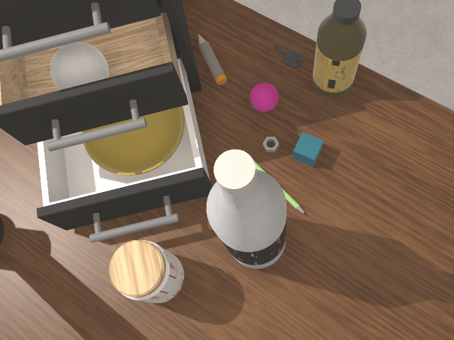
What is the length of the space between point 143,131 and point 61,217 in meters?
0.17

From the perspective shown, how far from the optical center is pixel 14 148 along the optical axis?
709mm

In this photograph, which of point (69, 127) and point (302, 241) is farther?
point (302, 241)

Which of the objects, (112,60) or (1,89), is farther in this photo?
(112,60)

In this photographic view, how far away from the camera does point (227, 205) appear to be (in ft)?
1.32

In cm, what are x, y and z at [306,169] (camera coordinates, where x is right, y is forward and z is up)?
(10.7, 65.0, 0.0)

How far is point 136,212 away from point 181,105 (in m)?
0.16

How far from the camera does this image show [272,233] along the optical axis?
438 millimetres

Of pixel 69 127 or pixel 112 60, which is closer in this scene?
pixel 69 127

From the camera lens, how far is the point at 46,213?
57.2cm

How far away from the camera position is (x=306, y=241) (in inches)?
24.43

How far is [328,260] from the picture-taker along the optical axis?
61.0 centimetres

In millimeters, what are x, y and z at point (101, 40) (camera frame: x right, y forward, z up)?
(-162, 622, 168)

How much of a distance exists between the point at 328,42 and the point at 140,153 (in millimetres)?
289

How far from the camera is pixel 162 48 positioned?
1.742ft

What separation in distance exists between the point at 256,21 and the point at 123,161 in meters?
0.29

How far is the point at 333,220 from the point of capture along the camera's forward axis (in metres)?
0.62
